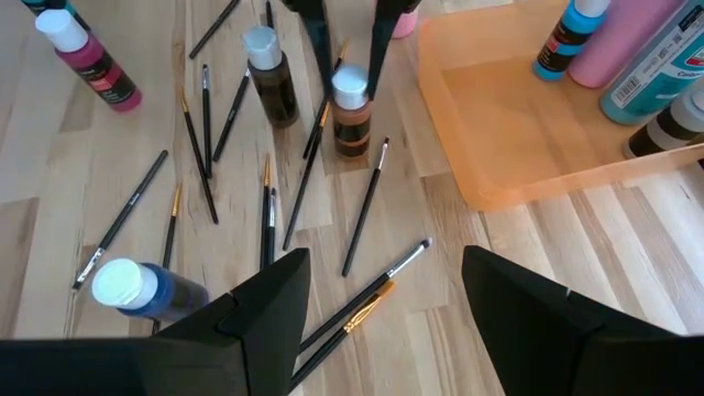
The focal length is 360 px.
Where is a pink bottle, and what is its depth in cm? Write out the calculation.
Position in the image: (81, 51)
Edge pixels: (76, 72), (102, 46)
Apparent size = √((102 - 76)² + (72 - 46)²) = 37 px
True size ≈ 3.2 cm
Distance = focal length · true size / apparent size = 360 · 3.2 / 37 = 31.1 cm
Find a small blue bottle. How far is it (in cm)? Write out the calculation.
Position in the image: (583, 18)
Edge pixels: (556, 27), (583, 44)
Apparent size = √((583 - 556)² + (44 - 27)²) = 32 px
True size ≈ 3.0 cm
Distance = focal length · true size / apparent size = 360 · 3.0 / 32 = 33.8 cm
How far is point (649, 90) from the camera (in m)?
0.318
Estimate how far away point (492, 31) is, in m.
0.358
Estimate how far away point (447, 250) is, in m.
0.311
